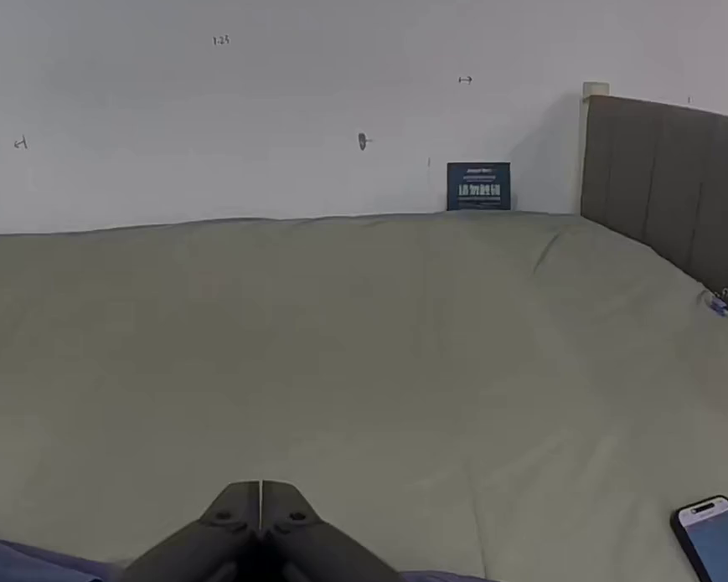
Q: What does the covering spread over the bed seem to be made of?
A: Woven fabric
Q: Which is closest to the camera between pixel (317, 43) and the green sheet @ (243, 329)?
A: The green sheet @ (243, 329) is closer to the camera.
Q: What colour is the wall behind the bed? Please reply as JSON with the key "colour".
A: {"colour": "white"}
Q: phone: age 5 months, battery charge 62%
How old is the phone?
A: 5 months
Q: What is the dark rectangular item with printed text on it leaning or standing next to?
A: It is standing next to the wall, at the far edge of the bed.
